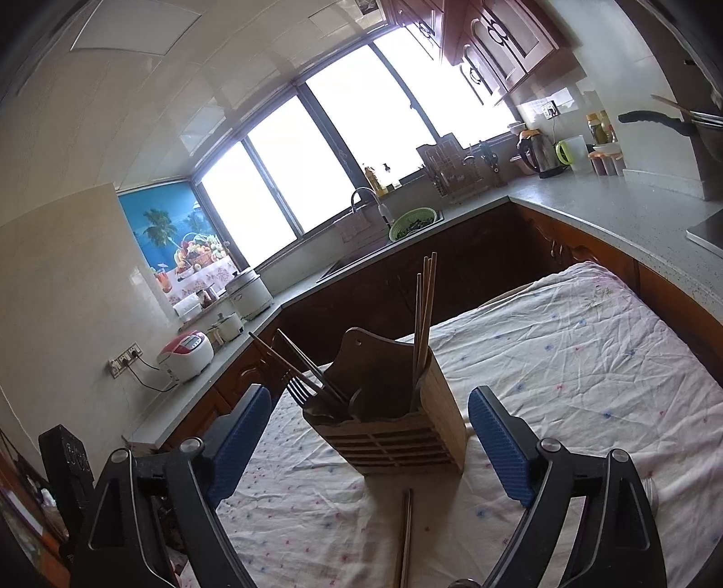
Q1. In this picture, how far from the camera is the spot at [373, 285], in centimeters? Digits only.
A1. 147.8

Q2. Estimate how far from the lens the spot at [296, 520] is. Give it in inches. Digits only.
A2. 11.1

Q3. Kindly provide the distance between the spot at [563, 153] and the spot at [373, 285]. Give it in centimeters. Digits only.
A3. 115.5

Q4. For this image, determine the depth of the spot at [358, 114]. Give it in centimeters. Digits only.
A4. 179.3

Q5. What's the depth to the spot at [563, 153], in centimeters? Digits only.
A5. 84.6

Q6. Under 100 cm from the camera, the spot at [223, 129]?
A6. No

